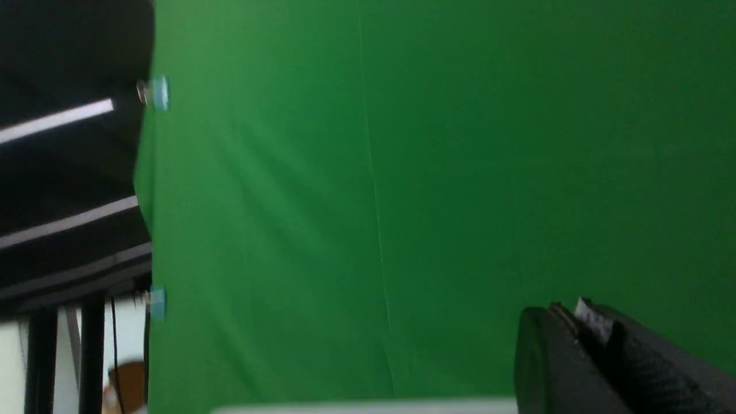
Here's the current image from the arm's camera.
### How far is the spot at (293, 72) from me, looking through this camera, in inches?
20.1 inches

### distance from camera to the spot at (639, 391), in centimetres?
8.7 centimetres

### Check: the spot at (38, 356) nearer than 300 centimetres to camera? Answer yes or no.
Yes

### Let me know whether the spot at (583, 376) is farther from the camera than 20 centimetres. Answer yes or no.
No

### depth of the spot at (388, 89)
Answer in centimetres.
47.9 centimetres

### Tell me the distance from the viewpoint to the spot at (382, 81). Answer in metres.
0.480 metres

